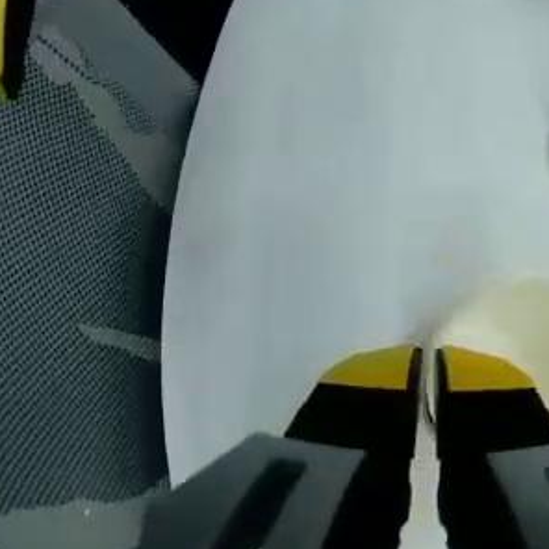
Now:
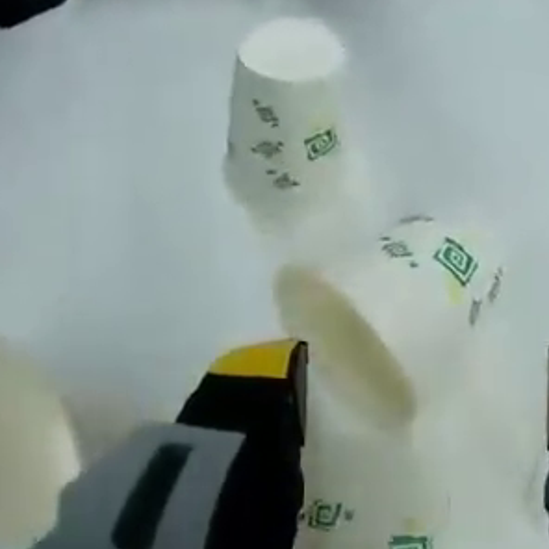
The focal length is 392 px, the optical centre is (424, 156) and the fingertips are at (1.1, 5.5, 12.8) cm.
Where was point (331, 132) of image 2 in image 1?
out of view
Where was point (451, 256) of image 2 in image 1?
out of view
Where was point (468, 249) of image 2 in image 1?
out of view
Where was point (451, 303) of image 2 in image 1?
out of view
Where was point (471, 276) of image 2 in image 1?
out of view
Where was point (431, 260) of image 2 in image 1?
out of view
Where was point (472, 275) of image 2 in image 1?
out of view
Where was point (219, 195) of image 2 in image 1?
[541, 173]
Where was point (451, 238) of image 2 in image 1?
out of view
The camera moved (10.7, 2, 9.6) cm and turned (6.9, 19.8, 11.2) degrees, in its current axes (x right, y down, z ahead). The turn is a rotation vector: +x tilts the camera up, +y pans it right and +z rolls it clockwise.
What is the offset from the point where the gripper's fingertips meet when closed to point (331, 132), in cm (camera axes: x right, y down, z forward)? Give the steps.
In image 1: out of view, so can't triangulate
Depth ≈ 17.8 cm
Right of the camera = (x − centre x) × depth / focal length = (331 − 424) × 17.8 / 392 = -4.2 cm
Down from the camera = (y − centre y) × depth / focal length = (132 − 156) × 17.8 / 392 = -1.1 cm
Offset = (right, down, depth) − fingertips = (-4.2, -1.1, 17.8) − (1.1, 5.5, 12.8) = (-5.3, -6.6, 5.0) cm
Would the fingertips close on that exact spot? no
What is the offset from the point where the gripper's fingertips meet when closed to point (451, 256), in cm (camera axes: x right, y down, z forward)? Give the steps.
In image 1: out of view, so can't triangulate
Depth ≈ 14.4 cm
Right of the camera = (x − centre x) × depth / focal length = (451 − 424) × 14.4 / 392 = 1.0 cm
Down from the camera = (y − centre y) × depth / focal length = (256 − 156) × 14.4 / 392 = 3.7 cm
Offset = (right, down, depth) − fingertips = (1.0, 3.7, 14.4) − (1.1, 5.5, 12.8) = (-0.1, -1.8, 1.6) cm
Would the fingertips close on that exact spot? no
